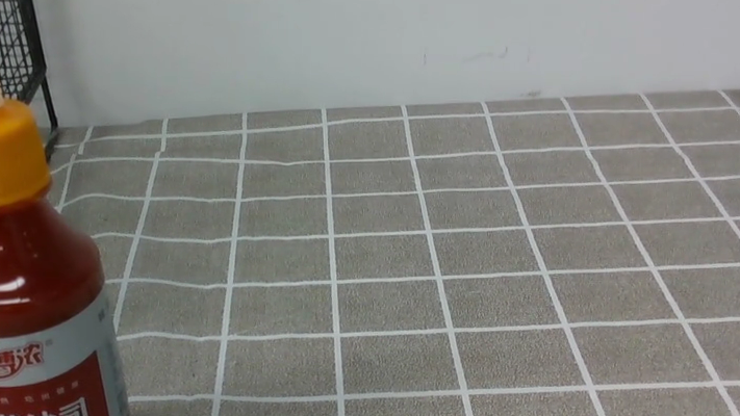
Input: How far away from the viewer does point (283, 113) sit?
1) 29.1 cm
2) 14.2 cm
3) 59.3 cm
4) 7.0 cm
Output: 3)
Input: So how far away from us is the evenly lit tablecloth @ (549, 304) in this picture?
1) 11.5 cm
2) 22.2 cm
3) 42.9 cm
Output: 3)
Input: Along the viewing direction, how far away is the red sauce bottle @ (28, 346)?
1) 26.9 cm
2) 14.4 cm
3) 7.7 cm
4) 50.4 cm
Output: 1)
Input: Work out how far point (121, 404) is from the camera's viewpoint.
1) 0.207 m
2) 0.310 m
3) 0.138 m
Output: 2)
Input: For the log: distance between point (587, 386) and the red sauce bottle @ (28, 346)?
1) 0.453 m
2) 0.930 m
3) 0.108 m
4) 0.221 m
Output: 4)
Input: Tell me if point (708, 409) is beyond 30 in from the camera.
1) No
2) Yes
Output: 1)
